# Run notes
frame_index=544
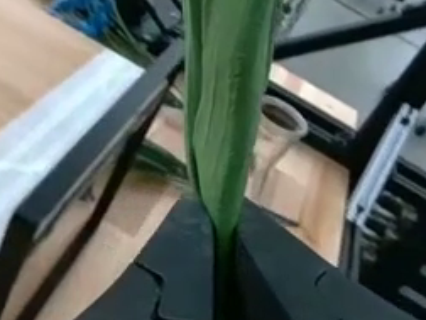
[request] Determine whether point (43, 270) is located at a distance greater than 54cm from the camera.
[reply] no
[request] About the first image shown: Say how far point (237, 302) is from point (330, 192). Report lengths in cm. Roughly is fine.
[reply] 59cm
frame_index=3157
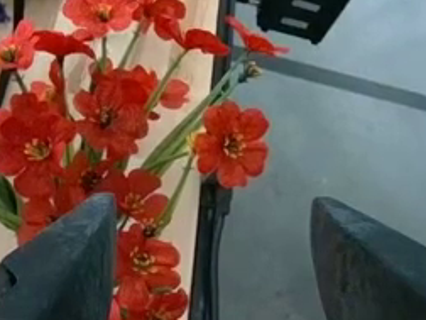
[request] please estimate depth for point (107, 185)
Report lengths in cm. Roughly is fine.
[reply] 24cm
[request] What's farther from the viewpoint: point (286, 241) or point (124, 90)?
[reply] point (286, 241)
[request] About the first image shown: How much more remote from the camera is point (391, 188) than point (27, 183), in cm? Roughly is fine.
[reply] 46cm
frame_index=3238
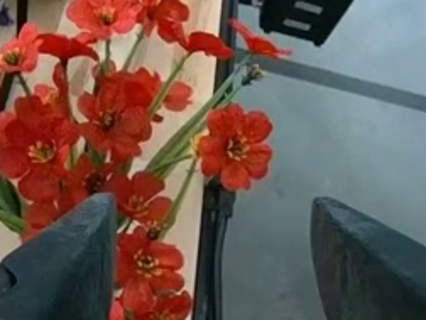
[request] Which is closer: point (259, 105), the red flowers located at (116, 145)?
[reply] the red flowers located at (116, 145)
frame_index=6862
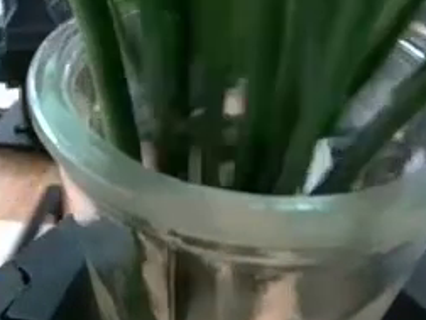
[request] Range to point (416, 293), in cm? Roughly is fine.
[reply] 7cm
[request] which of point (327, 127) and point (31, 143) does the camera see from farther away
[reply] point (31, 143)
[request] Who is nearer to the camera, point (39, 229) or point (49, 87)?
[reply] point (49, 87)
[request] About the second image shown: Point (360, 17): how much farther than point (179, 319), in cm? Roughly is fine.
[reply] 180cm
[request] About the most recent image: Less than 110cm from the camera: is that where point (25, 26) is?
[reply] yes
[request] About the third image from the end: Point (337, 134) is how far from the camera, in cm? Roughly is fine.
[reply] 173cm
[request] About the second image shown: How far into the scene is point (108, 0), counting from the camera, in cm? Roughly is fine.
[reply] 24cm
